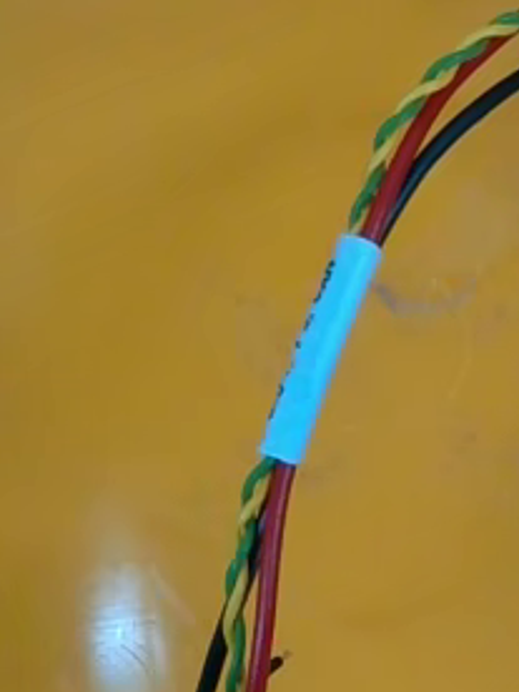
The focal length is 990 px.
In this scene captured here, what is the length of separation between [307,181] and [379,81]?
0.019 meters

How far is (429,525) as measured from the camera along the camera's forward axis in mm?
182

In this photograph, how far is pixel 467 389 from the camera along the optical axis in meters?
0.171

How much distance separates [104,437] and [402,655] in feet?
0.238

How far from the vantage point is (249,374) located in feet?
0.568

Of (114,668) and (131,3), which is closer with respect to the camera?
(131,3)

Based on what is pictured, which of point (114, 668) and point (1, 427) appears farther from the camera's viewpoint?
point (114, 668)

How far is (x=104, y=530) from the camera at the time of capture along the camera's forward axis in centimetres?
18.9

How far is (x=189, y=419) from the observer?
17.8 cm

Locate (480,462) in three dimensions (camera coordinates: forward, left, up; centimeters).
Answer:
(17.6, -3.9, -2.1)

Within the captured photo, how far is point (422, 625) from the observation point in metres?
0.191

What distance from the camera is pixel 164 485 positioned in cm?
18.4

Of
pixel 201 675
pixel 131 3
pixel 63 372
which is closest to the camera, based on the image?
pixel 131 3

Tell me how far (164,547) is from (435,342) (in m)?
0.065

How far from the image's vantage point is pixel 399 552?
185mm

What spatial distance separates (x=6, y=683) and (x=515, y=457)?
11.4 cm

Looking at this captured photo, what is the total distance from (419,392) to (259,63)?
62 millimetres

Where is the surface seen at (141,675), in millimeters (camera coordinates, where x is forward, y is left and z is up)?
(202, 24, -67)

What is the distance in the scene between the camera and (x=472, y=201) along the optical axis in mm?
158

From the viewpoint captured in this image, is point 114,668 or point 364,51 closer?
point 364,51

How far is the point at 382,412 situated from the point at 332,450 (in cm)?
1.2

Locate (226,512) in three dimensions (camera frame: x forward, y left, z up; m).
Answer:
(0.185, 0.006, -0.031)

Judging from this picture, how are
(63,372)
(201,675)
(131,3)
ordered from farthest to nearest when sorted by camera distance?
1. (201,675)
2. (63,372)
3. (131,3)
